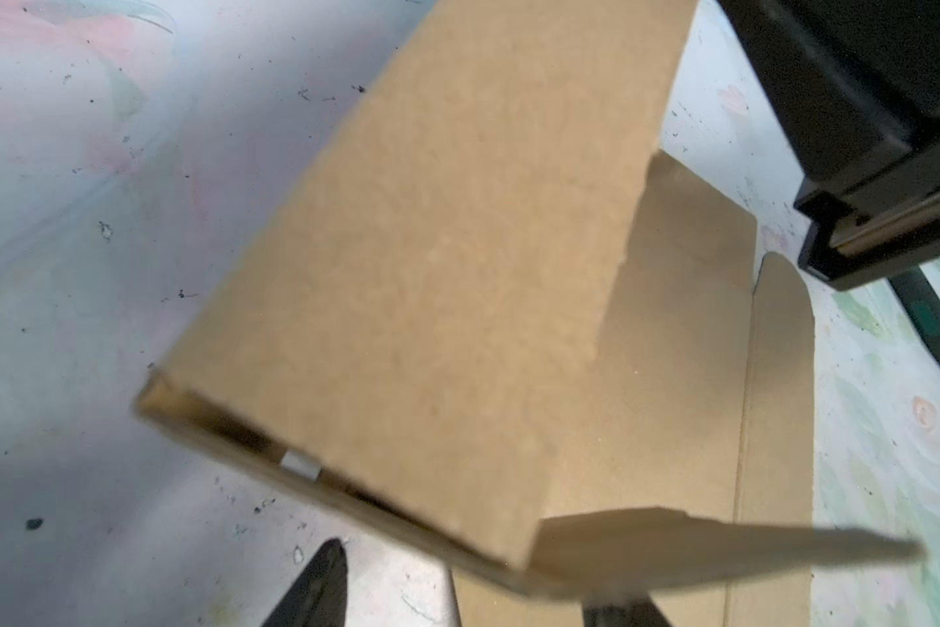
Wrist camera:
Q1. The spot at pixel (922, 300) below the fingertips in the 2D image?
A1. no

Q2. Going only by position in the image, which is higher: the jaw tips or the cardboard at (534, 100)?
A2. the cardboard at (534, 100)

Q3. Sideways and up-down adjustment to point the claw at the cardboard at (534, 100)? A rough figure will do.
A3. right by 0.01 m; up by 0.08 m

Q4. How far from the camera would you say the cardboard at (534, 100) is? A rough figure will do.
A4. 0.07 m

